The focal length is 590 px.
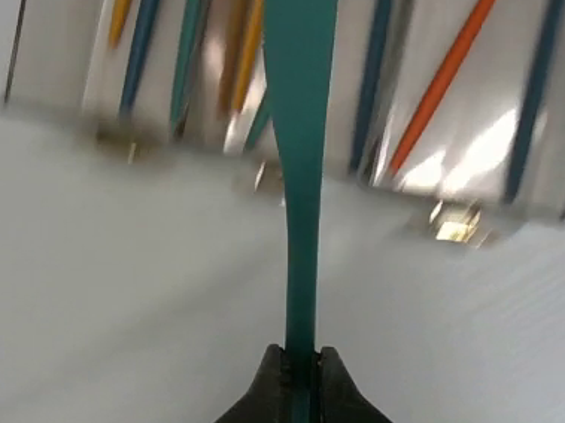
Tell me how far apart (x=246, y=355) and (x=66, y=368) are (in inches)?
3.90

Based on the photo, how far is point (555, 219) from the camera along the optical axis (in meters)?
0.278

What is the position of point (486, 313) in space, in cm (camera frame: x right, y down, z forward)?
(10.0, 5.0, 28.1)

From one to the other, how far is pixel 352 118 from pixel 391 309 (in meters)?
0.096

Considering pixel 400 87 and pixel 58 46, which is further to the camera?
pixel 58 46

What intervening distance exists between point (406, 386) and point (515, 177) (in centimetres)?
11.6

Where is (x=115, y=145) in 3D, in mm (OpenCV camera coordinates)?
(-86, -34, 311)

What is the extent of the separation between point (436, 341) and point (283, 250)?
8.9 cm

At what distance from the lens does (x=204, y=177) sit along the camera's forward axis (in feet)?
1.002

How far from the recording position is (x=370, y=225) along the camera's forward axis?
0.955ft

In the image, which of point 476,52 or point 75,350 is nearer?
point 476,52

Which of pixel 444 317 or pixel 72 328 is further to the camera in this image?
pixel 72 328

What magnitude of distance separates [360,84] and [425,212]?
0.071 m

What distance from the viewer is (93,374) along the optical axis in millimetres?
310

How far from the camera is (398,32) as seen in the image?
0.292 metres

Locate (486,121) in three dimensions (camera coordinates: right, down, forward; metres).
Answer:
(0.099, -0.043, 0.284)

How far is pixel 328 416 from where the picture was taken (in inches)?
3.65

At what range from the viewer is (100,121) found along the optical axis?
31.3cm

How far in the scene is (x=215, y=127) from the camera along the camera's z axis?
0.986 ft

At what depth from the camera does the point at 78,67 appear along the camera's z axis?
31.7 cm

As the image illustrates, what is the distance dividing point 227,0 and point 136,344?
0.592ft
